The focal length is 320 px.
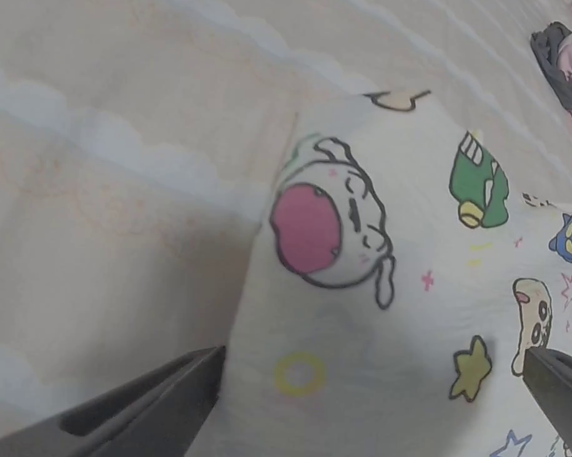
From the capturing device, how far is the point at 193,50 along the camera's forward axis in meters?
0.12

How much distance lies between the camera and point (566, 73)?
30.8 cm

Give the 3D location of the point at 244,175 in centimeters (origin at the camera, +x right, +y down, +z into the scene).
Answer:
(-1.5, -1.9, 11.7)

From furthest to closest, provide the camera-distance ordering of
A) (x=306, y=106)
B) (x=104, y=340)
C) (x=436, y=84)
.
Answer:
1. (x=436, y=84)
2. (x=306, y=106)
3. (x=104, y=340)

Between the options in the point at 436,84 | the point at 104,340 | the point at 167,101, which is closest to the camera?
the point at 104,340

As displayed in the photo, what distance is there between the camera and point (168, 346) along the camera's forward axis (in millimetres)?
96

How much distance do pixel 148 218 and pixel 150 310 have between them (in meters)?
0.03

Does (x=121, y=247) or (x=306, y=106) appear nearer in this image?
(x=121, y=247)

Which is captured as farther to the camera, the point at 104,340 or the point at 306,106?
the point at 306,106

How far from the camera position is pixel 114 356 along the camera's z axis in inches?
3.52

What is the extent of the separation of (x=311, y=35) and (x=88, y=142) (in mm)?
113

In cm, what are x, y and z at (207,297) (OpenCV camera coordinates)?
(-2.5, 2.1, 10.3)

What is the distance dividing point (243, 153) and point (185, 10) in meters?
0.07

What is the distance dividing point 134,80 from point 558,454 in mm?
247

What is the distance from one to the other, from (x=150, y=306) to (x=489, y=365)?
112 mm

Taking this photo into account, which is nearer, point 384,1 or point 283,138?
point 283,138

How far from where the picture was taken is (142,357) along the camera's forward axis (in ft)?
0.30

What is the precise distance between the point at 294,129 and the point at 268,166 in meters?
0.02

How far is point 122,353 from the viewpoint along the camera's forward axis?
90 mm

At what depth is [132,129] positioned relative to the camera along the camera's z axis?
0.346 feet

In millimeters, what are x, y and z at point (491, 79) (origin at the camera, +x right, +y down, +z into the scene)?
(172, -129, 222)

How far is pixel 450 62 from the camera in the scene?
0.20m

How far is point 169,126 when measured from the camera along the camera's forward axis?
11.1 centimetres
